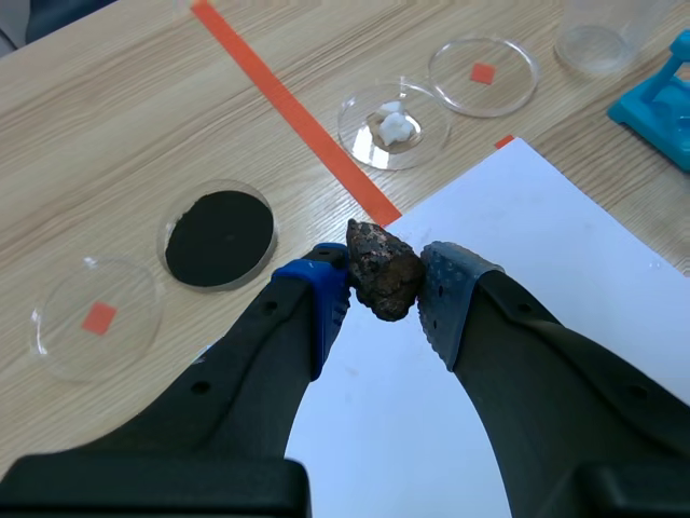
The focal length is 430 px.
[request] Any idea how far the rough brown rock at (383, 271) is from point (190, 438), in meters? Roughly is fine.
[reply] Best guess: 0.08 meters.
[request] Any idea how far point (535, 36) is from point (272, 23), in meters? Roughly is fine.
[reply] Best guess: 0.25 meters.
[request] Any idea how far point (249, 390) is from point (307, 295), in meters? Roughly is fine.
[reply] Best guess: 0.04 meters.
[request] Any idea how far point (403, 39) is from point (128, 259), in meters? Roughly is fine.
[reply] Best guess: 0.31 meters.
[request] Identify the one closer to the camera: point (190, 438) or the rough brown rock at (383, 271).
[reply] Point (190, 438) is closer.
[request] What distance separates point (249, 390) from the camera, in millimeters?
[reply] Estimated at 80 millimeters.
